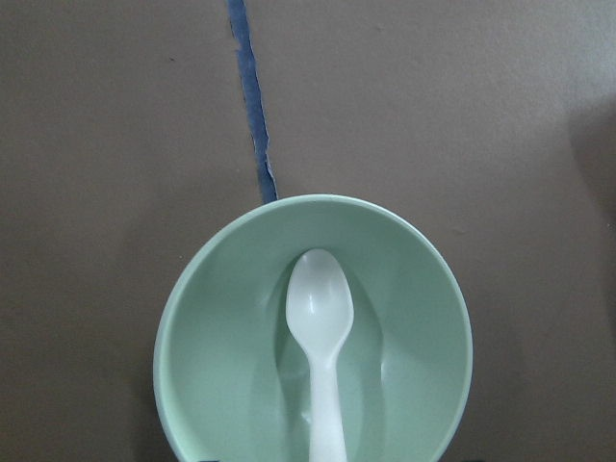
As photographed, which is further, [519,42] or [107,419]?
[519,42]

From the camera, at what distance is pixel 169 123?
228mm

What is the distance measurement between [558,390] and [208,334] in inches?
8.47

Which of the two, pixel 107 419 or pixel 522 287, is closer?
pixel 107 419

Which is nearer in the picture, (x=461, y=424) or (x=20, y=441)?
(x=20, y=441)

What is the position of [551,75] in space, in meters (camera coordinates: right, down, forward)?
(0.153, -0.100, 0.282)

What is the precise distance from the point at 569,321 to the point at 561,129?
0.12 m

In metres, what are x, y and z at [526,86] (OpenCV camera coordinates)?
(0.136, -0.092, 0.277)

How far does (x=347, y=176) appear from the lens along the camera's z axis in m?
0.25

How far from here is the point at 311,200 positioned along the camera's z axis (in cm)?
18.3

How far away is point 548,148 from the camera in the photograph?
0.28 metres

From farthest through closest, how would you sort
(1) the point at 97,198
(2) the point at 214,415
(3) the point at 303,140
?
(3) the point at 303,140
(1) the point at 97,198
(2) the point at 214,415

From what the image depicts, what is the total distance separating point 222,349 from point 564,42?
0.919ft

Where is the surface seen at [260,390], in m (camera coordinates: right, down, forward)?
(-0.024, 0.078, 0.223)

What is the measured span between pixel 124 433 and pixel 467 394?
0.531 ft

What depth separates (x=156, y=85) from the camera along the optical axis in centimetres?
22.8

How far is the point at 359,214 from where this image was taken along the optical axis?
0.19 m

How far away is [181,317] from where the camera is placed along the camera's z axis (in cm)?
17.8

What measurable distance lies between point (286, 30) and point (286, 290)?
0.462 ft

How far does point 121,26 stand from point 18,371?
17.4 cm

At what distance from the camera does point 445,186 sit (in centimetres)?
26.2

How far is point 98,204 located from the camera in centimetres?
21.9

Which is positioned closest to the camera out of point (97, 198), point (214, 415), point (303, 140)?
point (214, 415)
